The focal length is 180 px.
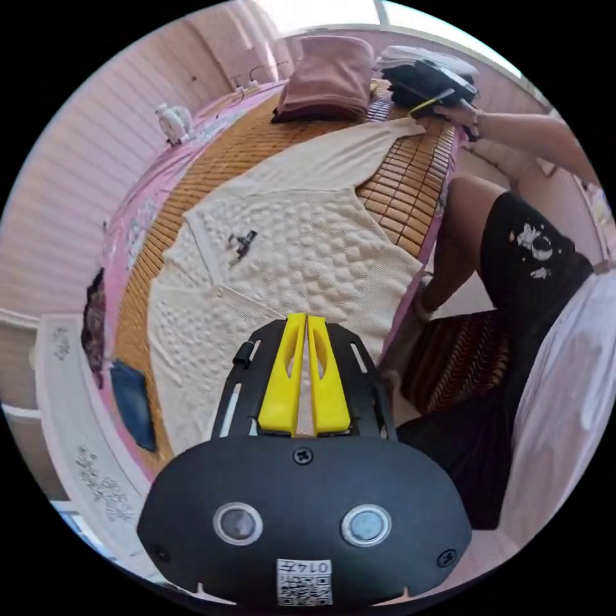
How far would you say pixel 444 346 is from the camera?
1.399ft

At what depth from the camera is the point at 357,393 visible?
0.07m

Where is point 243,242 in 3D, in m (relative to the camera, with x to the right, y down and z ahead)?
(-0.127, -0.134, 0.312)

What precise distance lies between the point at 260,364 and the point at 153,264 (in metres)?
0.60

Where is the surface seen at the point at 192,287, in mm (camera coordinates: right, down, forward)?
(-260, -58, 346)

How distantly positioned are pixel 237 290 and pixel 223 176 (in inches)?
14.23

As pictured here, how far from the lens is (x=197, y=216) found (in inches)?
14.59

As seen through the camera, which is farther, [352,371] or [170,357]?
[170,357]

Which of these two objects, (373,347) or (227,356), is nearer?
(373,347)

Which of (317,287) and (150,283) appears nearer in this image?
(317,287)

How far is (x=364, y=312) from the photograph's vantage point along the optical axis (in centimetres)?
24.5

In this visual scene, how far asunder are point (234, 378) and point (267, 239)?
28.0 cm

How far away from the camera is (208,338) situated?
312 mm

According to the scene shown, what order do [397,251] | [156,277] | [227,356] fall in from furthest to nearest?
1. [156,277]
2. [227,356]
3. [397,251]

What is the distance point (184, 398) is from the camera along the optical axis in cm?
32.3

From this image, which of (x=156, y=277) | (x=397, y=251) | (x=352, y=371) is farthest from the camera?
(x=156, y=277)

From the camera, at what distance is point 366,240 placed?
0.25 metres

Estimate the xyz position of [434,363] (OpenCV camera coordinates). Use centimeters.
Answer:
(36.5, 14.6, 45.2)

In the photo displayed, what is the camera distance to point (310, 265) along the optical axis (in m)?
0.27

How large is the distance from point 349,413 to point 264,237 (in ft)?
1.02

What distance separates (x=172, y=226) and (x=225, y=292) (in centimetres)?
35.9

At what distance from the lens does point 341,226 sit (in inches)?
10.36

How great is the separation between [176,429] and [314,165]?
69.8 cm
